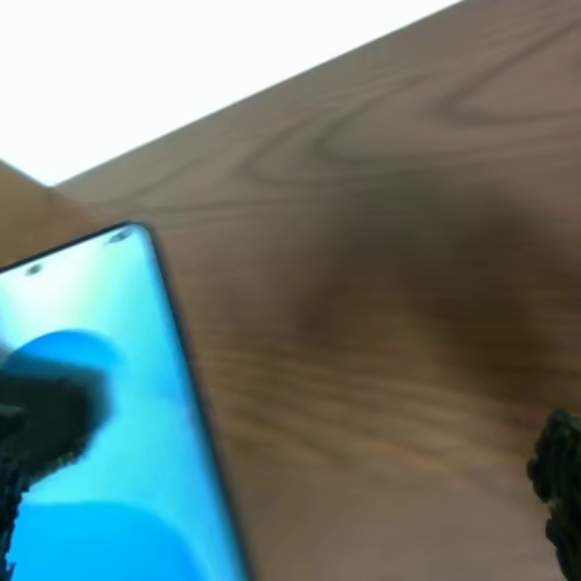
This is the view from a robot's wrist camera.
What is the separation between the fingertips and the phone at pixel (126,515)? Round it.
Around 0.04 m

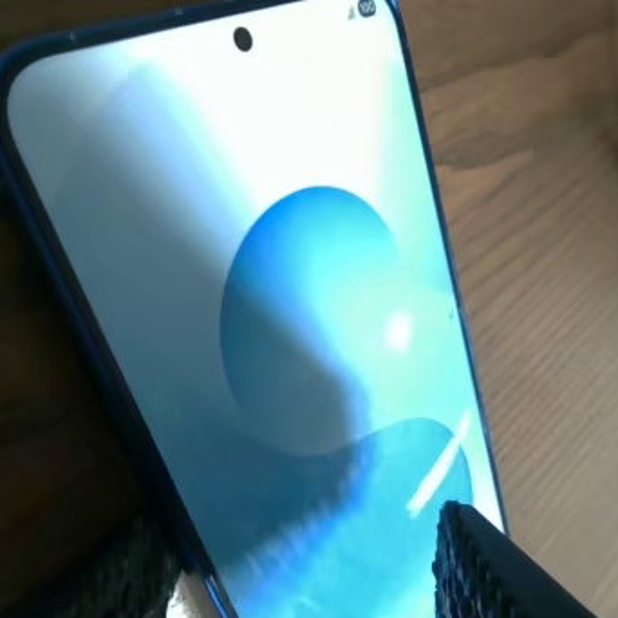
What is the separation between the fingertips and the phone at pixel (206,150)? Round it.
Around 0.06 m

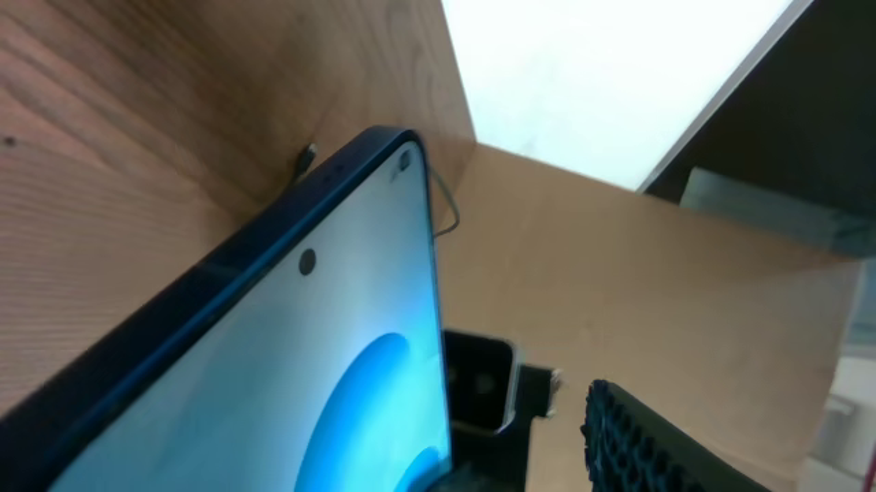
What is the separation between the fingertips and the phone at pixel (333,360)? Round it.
Around 0.04 m

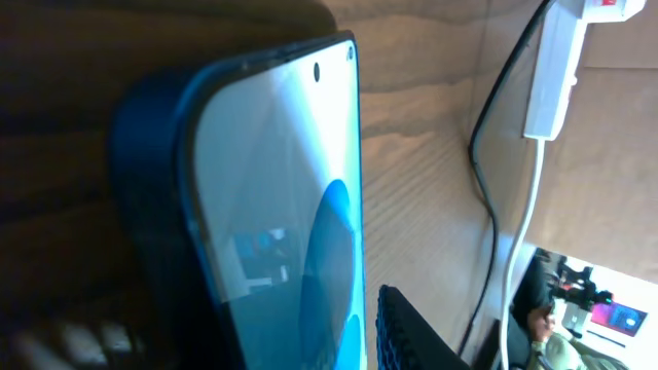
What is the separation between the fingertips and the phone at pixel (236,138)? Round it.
Around 0.06 m

